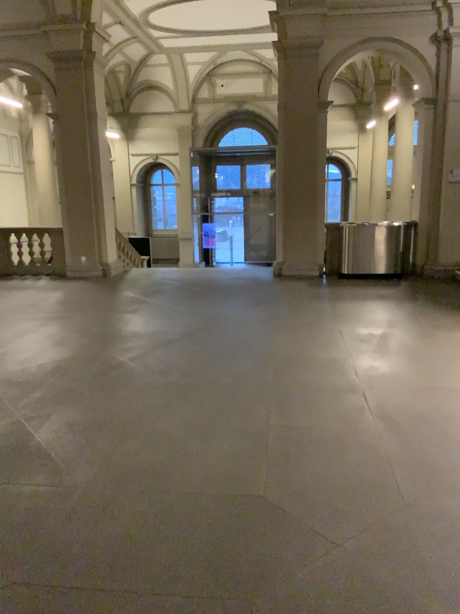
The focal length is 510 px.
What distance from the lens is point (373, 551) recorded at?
7.44ft

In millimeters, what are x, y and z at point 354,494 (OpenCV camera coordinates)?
(662, 1022, 2699)

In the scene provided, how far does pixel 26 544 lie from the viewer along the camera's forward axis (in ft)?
7.74

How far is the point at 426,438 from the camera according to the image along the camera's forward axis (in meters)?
3.28

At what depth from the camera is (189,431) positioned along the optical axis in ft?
11.4

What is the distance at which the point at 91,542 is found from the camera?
2.37m

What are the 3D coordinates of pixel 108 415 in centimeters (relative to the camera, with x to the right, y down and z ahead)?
(-89, 84, 375)

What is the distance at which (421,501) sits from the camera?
2.63 m

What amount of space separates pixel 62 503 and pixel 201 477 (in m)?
0.75

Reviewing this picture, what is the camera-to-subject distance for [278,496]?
8.85 feet

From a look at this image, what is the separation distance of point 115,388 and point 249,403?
1.15 m

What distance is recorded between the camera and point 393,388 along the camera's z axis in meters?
4.16

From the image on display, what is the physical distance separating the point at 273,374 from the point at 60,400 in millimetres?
1810

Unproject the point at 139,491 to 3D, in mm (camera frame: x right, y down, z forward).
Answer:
(-487, 1034, 2766)

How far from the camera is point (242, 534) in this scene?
240cm

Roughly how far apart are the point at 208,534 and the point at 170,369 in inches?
94.9

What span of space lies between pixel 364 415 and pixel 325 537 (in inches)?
56.2
